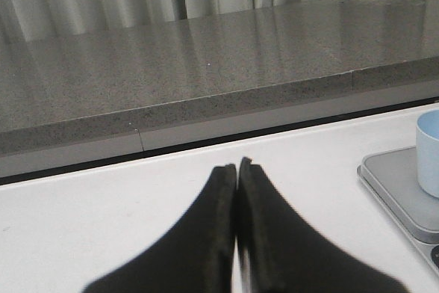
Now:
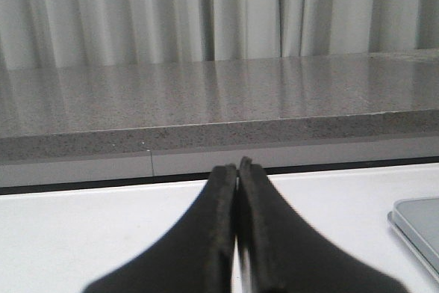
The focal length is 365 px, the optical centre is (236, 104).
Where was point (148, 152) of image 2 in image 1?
[135, 131]
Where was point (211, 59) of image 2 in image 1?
[184, 17]
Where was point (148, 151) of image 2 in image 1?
[135, 130]
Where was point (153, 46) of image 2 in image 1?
[123, 10]
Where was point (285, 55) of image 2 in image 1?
[258, 6]
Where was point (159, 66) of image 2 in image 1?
[132, 31]
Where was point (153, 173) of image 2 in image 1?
[143, 148]
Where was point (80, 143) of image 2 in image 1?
[69, 130]
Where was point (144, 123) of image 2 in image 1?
[128, 104]
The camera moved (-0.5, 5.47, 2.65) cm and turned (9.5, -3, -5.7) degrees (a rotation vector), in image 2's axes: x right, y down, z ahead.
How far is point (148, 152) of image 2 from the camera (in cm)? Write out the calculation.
Same point in image 1: (135, 131)
Lens distortion: small
Corrected for the turn = (135, 131) rotated by (-9.5, 3, 5.7) degrees = (148, 183)
Shift in y = 183 − 152 = 31 px
Pixels from centre = 183 − 104 = 79 px
Depth = (focal length × move down − pixels from centre × move ahead) ÷ shift = (365 × 5.47 − 79 × 2.65) ÷ 31 = (1996.55 − 209.35) ÷ 31 = 1787.2 ÷ 31 = 57.7 cm
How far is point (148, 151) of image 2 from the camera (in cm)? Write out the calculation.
Same point in image 1: (135, 130)
Lens distortion: small
Corrected for the turn = (135, 130) rotated by (-9.5, 3, 5.7) degrees = (148, 182)
Shift in y = 182 − 151 = 31 px
Pixels from centre = 182 − 104 = 78 px
Depth = (focal length × move down − pixels from centre × move ahead) ÷ shift = (365 × 5.47 − 78 × 2.65) ÷ 31 = (1996.55 − 206.7) ÷ 31 = 1789.85 ÷ 31 = 57.7 cm
